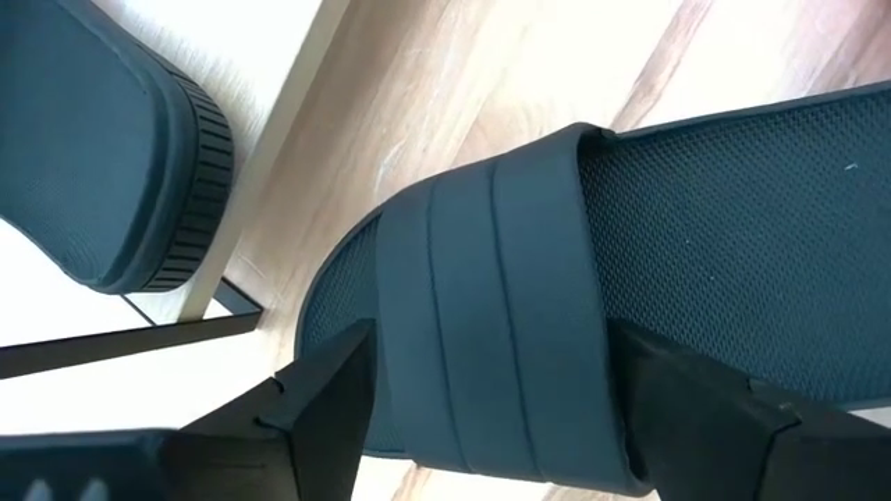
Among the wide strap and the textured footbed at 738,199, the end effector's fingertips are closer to the wide strap.
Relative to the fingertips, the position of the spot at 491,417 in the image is lower.
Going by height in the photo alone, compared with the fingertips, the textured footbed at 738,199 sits higher.
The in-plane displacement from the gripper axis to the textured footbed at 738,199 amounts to 69 mm to the right and 28 mm up.
